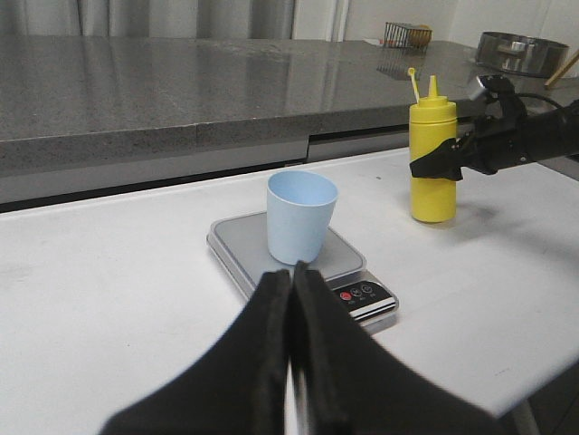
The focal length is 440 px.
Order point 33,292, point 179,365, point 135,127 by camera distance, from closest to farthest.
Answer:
1. point 179,365
2. point 33,292
3. point 135,127

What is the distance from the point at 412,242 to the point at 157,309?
1.128 feet

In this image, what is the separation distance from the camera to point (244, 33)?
1311 mm

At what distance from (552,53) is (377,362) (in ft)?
4.673

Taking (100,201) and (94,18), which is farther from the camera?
(94,18)

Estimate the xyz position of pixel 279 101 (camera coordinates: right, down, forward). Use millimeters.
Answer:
(-20, -166, 773)

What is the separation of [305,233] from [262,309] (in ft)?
1.130

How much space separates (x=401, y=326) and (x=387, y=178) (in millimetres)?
365

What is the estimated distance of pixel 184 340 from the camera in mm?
413

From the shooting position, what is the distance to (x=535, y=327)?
483mm

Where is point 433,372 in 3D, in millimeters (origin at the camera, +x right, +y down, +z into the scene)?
(132, 162, 413)

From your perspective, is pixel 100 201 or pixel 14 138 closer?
pixel 14 138

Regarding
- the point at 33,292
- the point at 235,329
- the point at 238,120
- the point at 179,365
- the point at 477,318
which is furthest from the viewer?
the point at 238,120

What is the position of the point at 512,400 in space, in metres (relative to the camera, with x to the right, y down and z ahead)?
(0.199, 0.181, 0.400)

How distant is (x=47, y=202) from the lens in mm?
587

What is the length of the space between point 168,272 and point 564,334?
1.424ft

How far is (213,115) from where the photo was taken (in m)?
0.670

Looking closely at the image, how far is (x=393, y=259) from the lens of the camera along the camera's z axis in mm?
565

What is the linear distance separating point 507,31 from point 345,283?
146.0cm

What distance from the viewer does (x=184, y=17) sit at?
119.9 centimetres

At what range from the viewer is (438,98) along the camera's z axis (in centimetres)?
59.7

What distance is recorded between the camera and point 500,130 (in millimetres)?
530
